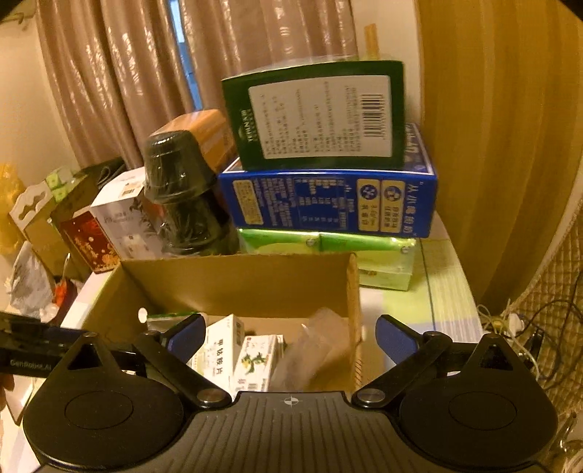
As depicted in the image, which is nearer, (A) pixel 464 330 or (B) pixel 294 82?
(B) pixel 294 82

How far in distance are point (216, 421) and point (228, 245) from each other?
0.400 meters

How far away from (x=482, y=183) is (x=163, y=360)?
0.622 m

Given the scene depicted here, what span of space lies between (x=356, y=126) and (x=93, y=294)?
0.603 meters

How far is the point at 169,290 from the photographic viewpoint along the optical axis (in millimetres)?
369

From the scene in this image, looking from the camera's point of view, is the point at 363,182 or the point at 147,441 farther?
the point at 363,182

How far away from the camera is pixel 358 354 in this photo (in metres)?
0.196

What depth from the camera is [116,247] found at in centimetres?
47.3

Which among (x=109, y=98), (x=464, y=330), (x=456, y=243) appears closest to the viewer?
(x=464, y=330)

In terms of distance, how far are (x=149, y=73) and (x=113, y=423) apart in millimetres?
1534

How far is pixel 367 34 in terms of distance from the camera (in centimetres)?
59.5

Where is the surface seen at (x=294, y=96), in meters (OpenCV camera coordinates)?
(0.004, -0.162, 0.253)

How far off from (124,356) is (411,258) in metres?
0.347

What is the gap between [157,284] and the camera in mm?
365

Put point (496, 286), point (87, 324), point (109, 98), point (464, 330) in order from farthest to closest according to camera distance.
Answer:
point (109, 98) > point (496, 286) > point (464, 330) > point (87, 324)

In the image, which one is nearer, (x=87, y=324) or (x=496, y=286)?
(x=87, y=324)

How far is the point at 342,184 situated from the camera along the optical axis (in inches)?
12.01

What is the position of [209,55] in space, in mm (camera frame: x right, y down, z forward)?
(-386, -933, 1012)

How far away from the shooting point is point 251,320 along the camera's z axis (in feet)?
1.276

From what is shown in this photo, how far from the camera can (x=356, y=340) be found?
210 mm

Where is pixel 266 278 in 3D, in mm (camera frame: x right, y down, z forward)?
(-29, 32, 325)

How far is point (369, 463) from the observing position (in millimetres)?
37
